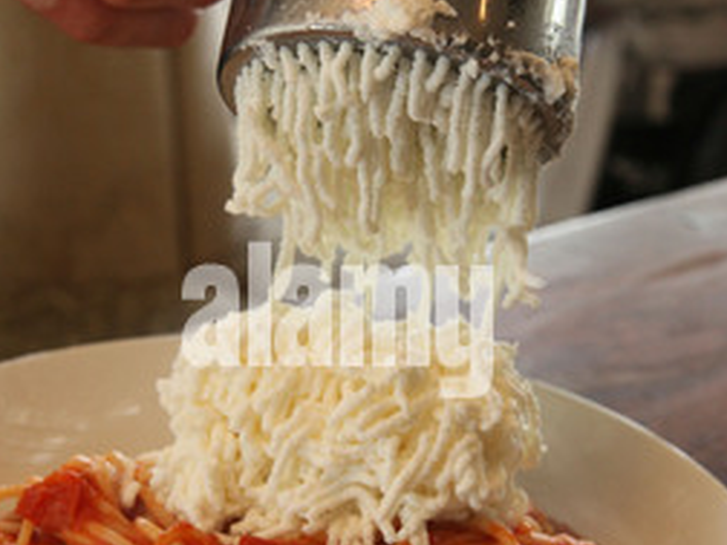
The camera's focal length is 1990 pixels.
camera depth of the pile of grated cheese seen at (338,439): 48 cm
